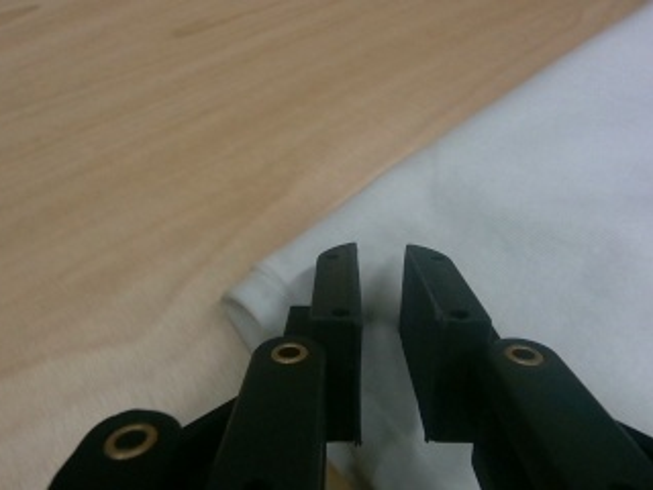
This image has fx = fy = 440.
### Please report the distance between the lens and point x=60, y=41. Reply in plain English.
It's about 0.177 m away.

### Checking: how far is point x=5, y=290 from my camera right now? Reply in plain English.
Point x=5, y=290 sits about 0.117 m away.

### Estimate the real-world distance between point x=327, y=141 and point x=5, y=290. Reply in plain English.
Approximately 0.102 m.

